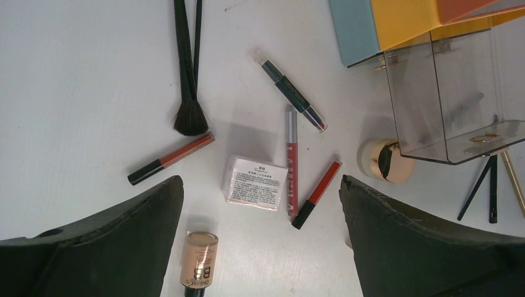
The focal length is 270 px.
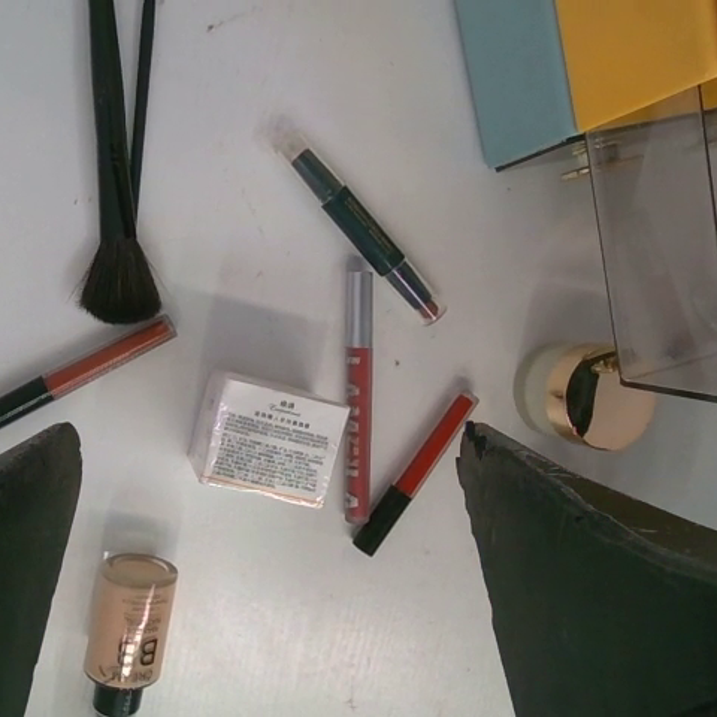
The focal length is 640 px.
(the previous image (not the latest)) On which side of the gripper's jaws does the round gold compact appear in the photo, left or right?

Right.

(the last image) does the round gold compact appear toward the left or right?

Right.

